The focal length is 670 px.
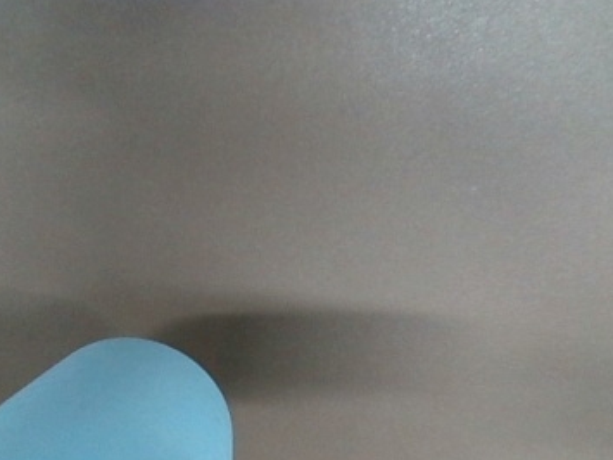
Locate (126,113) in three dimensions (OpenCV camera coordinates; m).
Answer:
(-0.050, -0.032, 0.187)

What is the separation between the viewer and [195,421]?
0.501 feet

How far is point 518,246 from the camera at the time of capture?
8.01 inches

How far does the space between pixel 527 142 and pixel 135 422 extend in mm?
131

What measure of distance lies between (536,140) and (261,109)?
0.255 ft

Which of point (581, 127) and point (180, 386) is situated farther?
point (581, 127)

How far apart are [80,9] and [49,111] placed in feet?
0.095

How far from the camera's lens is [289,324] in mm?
208

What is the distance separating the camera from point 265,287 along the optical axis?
8.03 inches

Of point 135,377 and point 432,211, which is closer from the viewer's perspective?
point 135,377

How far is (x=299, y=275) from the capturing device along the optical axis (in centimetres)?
20.3

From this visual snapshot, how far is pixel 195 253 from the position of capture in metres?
0.200

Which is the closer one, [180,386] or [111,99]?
[180,386]

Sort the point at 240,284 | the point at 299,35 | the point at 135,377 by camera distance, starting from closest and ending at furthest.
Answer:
1. the point at 135,377
2. the point at 299,35
3. the point at 240,284

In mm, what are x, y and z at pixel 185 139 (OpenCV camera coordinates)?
(-34, -25, 189)

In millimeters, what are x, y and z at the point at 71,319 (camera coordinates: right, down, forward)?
(-74, 28, 205)

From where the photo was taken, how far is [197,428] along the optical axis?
0.151 m

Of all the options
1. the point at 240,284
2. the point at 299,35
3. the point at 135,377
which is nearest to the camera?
the point at 135,377

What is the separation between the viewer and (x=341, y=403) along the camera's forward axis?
218mm

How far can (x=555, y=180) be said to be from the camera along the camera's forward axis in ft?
0.648

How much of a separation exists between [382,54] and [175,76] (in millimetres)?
57

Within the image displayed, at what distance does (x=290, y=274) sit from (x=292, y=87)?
5.5cm

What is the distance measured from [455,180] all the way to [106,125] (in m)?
0.101
